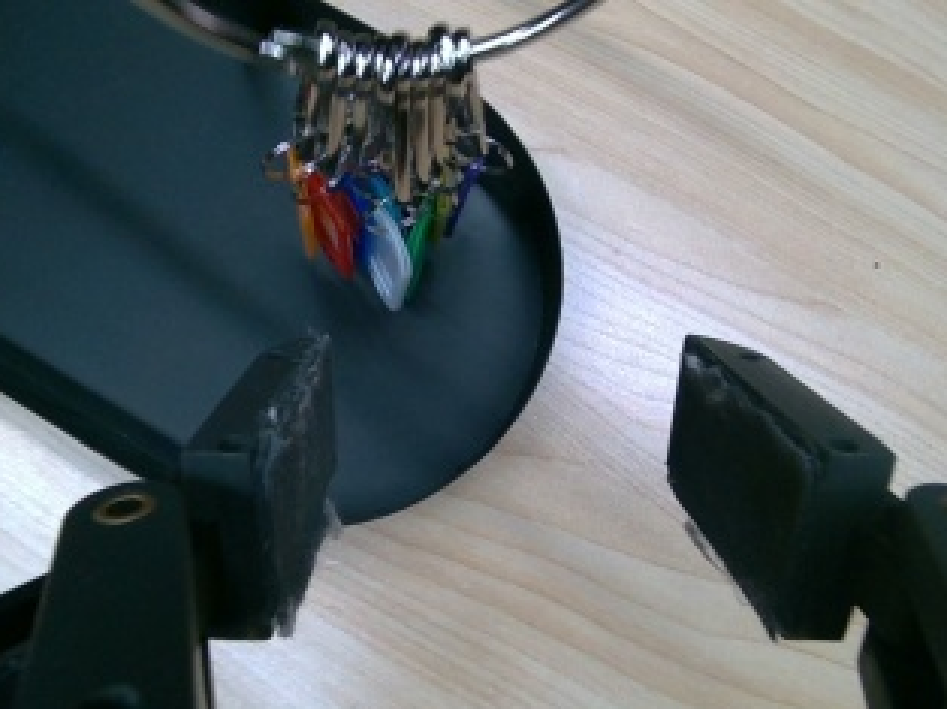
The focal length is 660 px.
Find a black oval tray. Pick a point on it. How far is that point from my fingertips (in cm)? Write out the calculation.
Where the fingertips would meet: pixel (503, 399), depth ≈ 11.2 cm
Black oval tray: pixel (55, 221), depth ≈ 22.6 cm
Forward = object depth - fingertip depth = 22.6 - 11.2 = 11.4 cm
Right of the fingertips ≈ -14.6 cm
Down from the fingertips ≈ -5.5 cm
Distance = √(forward² + right² + down²) = √(11.4² + (-14.6)² + (-5.5)²) = 19.3 cm
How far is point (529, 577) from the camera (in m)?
0.212
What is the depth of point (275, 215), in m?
0.229
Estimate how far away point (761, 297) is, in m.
0.235
